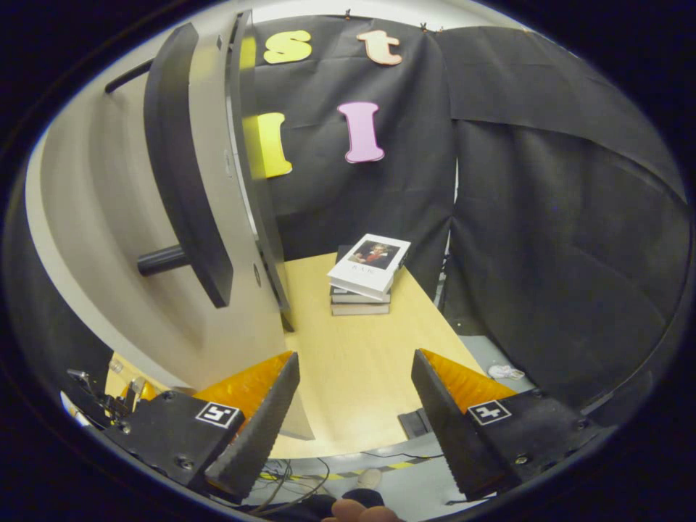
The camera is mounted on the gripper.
* **greater camera distance (the spot at (361, 128), the spot at (449, 431)):** the spot at (361, 128)
* **the spot at (487, 229) distance to camera:** 85 centimetres
* **range the spot at (355, 92) to the spot at (372, 94):** 6 centimetres
* **the spot at (372, 94)/the spot at (476, 280) closer to camera:** the spot at (372, 94)
* **the spot at (355, 92) distance to camera:** 63 centimetres
* **the spot at (365, 169) distance to camera:** 80 centimetres
* **the spot at (476, 280)–the spot at (487, 229) distance:** 30 centimetres
